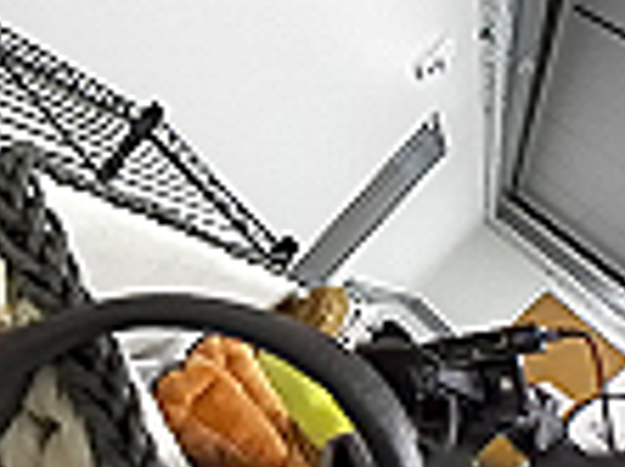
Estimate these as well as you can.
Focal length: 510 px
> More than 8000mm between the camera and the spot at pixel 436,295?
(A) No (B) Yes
A
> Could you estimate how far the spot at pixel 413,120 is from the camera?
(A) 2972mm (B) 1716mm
B
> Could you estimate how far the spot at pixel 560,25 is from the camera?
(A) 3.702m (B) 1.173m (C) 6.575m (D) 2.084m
D
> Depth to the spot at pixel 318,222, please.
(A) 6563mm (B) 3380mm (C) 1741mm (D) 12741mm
C
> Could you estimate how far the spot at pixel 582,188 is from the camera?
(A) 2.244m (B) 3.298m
B
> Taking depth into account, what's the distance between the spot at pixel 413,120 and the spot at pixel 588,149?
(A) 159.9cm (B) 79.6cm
A
